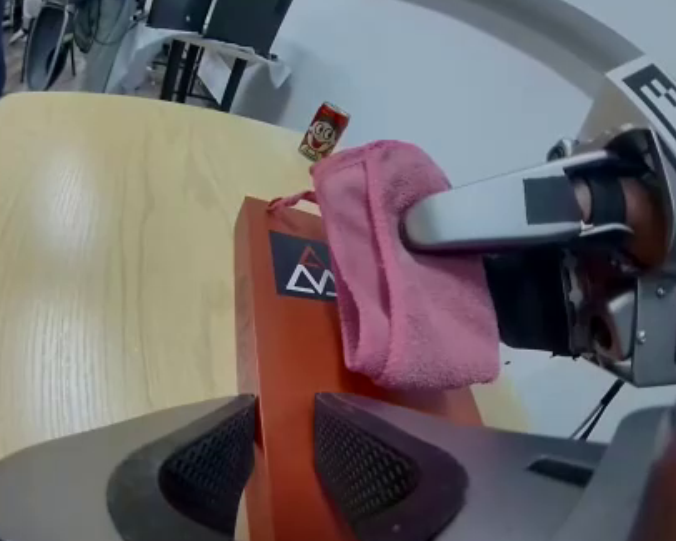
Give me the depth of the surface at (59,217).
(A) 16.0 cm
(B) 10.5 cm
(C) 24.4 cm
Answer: B
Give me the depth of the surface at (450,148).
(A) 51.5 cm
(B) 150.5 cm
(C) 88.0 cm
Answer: C
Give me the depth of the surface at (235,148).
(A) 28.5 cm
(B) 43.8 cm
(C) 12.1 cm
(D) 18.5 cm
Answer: A
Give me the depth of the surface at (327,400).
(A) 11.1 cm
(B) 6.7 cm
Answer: A
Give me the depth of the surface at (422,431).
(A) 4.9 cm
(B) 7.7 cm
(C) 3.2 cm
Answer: B
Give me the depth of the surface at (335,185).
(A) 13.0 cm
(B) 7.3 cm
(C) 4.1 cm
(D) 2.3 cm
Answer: A
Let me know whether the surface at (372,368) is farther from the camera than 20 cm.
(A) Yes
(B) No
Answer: B
